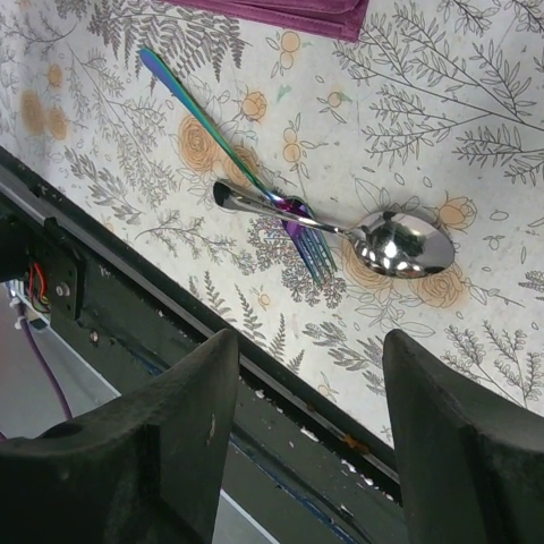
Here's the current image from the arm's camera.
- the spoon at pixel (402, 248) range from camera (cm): 26.0
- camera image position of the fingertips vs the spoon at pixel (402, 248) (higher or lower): lower
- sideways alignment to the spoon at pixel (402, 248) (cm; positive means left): -4.8
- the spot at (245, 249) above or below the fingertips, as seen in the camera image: above
